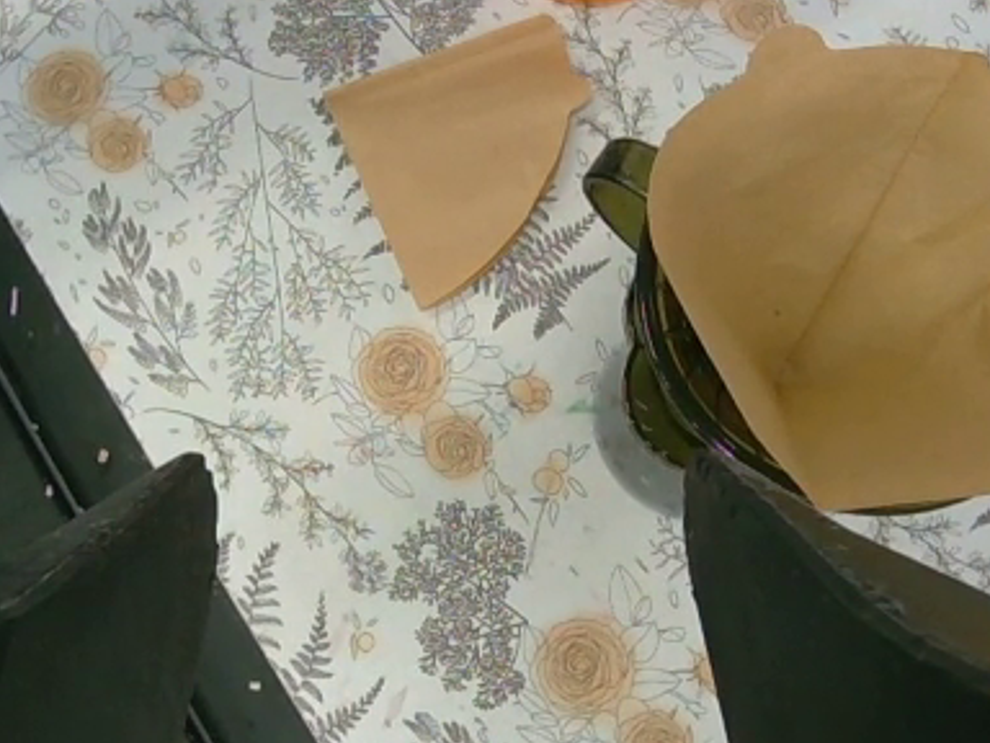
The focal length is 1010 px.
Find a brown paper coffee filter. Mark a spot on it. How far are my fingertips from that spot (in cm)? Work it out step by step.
Where the fingertips would meet: at (444, 480), depth ≈ 14.9 cm
Brown paper coffee filter: at (895, 246), depth ≈ 25.9 cm
Forward = object depth − fingertip depth = 25.9 − 14.9 = 11.0 cm
Right of the fingertips ≈ 11.5 cm
Down from the fingertips ≈ -4.6 cm
Distance = √(forward² + right² + down²) = √(11.0² + 11.5² + (-4.6)²) = 16.6 cm
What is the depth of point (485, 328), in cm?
45.1
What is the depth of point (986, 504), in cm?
42.7
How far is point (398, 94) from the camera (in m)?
0.475
